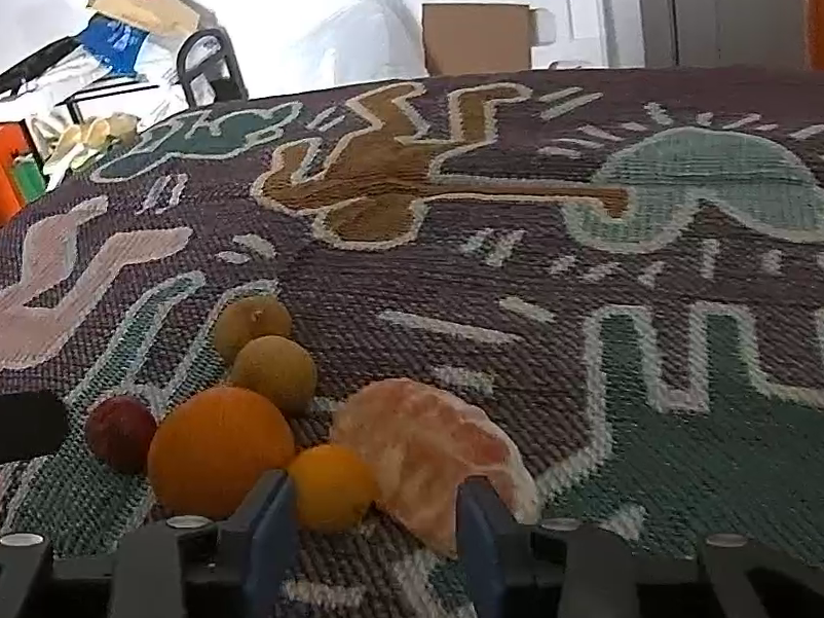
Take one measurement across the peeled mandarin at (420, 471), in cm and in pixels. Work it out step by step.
Real size ≈ 3.9 cm
Opposite edges: (377, 502), (491, 422)
Apparent size = √((491 − 377)² + (502 − 422)²) = 139 px
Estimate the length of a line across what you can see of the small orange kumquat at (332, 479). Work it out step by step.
Real size ≈ 2.5 cm
Opposite edges: (324, 444), (344, 531)
Apparent size = √((344 − 324)² + (531 − 444)²) = 89 px
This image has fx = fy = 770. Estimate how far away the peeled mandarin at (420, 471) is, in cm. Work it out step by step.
Distance from the camera = focal length × real size ÷ apparent size = 770 × 3.9 ÷ 139 = 21.6 cm
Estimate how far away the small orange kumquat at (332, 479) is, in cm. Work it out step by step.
Distance from the camera = focal length × real size ÷ apparent size = 770 × 2.5 ÷ 89 = 21.6 cm
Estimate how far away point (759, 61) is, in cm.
144.5
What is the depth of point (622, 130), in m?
0.366
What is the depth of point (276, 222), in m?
0.360
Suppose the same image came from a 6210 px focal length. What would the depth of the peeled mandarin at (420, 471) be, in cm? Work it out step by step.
Distance from the camera = focal length × real size ÷ apparent size = 6210 × 3.9 ÷ 139 = 174.2 cm
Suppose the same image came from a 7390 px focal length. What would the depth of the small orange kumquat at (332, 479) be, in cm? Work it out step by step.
Distance from the camera = focal length × real size ÷ apparent size = 7390 × 2.5 ÷ 89 = 207.6 cm
